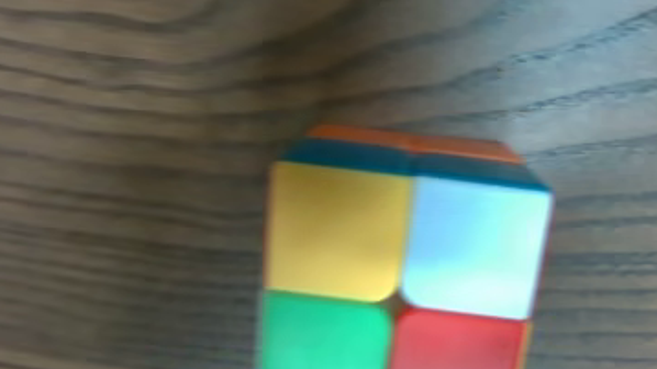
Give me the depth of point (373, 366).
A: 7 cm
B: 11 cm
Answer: B
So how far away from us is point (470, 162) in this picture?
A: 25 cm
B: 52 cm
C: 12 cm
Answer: C
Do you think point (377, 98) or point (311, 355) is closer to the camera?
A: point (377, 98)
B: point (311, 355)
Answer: B
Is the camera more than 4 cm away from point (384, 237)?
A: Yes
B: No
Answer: A
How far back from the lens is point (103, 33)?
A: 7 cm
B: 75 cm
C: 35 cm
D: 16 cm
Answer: D
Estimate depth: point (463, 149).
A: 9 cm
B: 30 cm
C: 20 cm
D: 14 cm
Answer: D
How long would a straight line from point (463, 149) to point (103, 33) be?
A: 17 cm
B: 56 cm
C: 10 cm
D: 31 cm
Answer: C
